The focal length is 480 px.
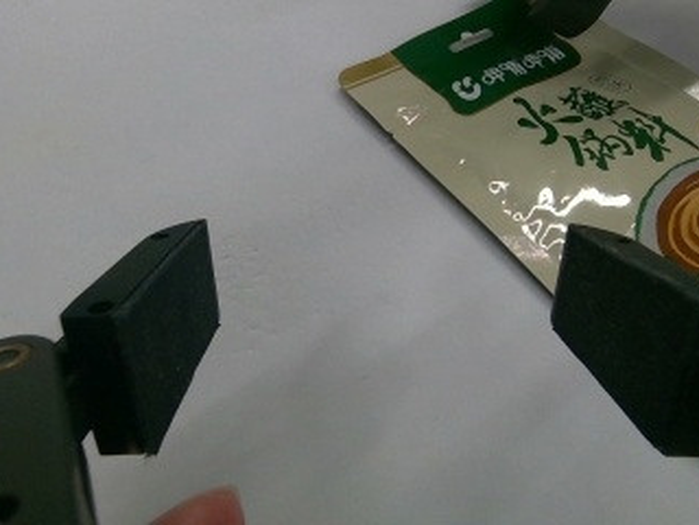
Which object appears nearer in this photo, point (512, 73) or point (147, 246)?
point (147, 246)

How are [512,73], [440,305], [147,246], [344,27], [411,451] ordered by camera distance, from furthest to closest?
[344,27] > [512,73] > [440,305] > [411,451] > [147,246]

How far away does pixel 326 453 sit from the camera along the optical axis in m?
0.124

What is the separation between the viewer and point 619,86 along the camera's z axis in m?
0.192

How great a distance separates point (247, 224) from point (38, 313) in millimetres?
68

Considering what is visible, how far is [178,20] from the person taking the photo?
224 millimetres

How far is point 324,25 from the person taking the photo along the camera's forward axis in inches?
8.87

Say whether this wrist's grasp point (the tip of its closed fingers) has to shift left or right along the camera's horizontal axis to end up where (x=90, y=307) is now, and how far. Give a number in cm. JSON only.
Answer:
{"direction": "left", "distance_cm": 4.5}

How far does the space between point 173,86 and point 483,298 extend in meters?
0.152

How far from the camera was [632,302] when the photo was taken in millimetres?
81

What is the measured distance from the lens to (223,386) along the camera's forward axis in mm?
132

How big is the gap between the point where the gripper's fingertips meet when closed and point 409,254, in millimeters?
51

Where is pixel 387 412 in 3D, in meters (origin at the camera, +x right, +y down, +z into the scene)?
(0.010, 0.041, 0.129)

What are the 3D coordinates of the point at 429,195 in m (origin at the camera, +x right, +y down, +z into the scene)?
(0.029, -0.024, 0.170)

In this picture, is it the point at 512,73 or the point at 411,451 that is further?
the point at 512,73

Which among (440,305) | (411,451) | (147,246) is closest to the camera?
(147,246)

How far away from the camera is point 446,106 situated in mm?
187

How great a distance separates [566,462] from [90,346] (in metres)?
0.116

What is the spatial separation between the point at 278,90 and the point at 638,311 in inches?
6.44

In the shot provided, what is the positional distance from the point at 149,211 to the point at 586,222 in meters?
0.147

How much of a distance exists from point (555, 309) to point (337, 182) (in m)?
0.094

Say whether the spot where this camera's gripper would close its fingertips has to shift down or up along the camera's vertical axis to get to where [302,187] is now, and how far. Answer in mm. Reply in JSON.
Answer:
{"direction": "up", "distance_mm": 23}

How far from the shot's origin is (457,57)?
201mm

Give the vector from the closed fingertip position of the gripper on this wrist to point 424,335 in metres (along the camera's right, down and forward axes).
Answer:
(0.017, 0.026, 0.034)

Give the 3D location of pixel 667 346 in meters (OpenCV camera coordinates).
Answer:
(0.050, 0.013, 0.074)

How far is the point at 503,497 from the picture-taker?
118mm
